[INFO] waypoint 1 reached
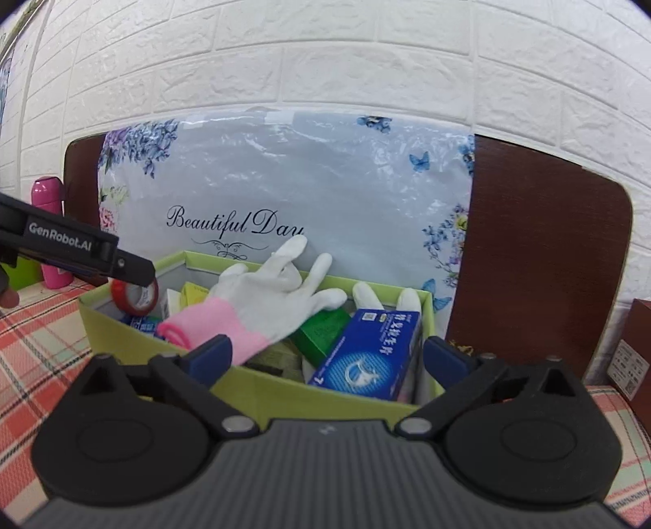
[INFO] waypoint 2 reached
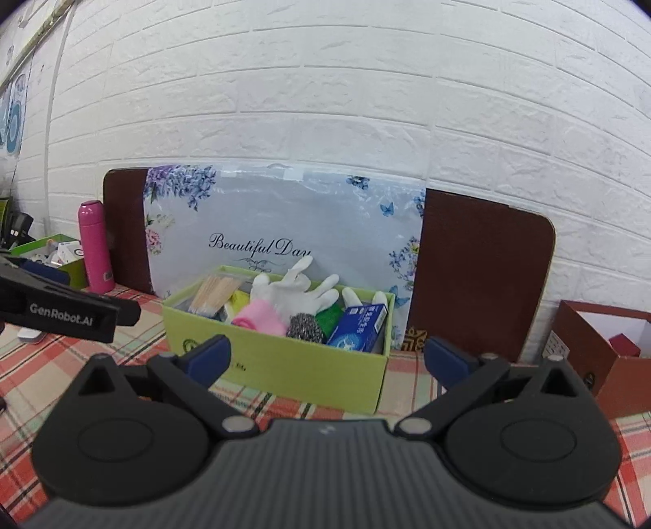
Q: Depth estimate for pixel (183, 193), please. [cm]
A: 46
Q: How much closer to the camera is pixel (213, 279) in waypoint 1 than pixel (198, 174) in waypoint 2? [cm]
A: 12
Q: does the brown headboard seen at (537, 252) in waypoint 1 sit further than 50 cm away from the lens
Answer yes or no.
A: No
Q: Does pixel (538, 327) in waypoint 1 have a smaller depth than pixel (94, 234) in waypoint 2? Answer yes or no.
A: Yes
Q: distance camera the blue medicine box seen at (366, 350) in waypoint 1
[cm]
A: 21
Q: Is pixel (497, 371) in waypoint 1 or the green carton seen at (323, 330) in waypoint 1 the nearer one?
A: pixel (497, 371) in waypoint 1
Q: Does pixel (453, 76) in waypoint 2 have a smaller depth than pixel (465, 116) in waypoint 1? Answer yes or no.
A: No
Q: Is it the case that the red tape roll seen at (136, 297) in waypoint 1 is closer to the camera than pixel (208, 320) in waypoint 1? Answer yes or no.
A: No
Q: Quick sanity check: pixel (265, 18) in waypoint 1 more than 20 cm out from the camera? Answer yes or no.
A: Yes
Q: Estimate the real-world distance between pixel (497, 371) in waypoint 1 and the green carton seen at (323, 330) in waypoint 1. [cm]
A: 18
